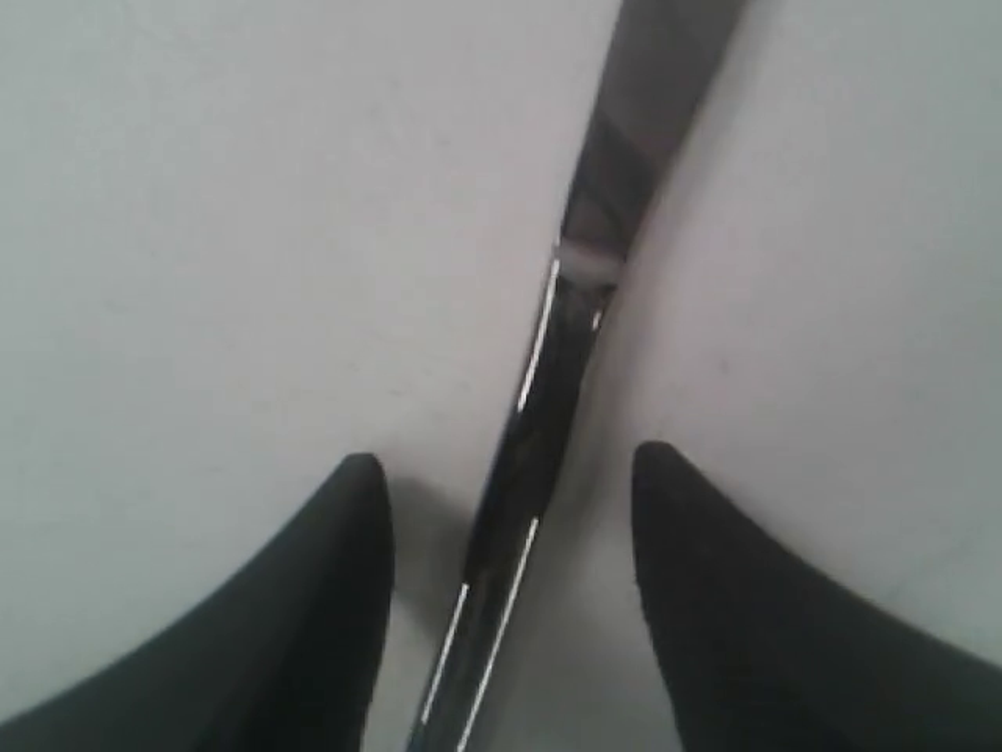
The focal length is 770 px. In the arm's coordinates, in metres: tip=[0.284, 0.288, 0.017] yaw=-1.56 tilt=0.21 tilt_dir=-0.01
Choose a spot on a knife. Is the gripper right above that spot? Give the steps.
Knife: at (539, 406)
Going straight down, the gripper lands at: (494, 529)
Offset right in the picture ~ 0.006 m
Offset up in the picture ~ 0.021 m
Picture right, in the arm's axes = (cos(yaw), sin(yaw)) = (cos(-1.56), sin(-1.56)) = (0.011, -1.000)
Picture up, in the arm's axes = (-sin(yaw), cos(yaw)) = (1.000, 0.011)
Move = offset right * picture right + offset up * picture up = 0.006 * (0.011, -1.000) + 0.021 * (1.000, 0.011) = (0.021, -0.006) m
Goal = tip + move = (0.284, 0.288) + (0.021, -0.006) = (0.305, 0.282) m
Length of the move = sqrt(0.021**2 + (-0.006)**2) = 0.022 m
Lined up (within 0.02 m)? 0.022 >= 0.02, so no
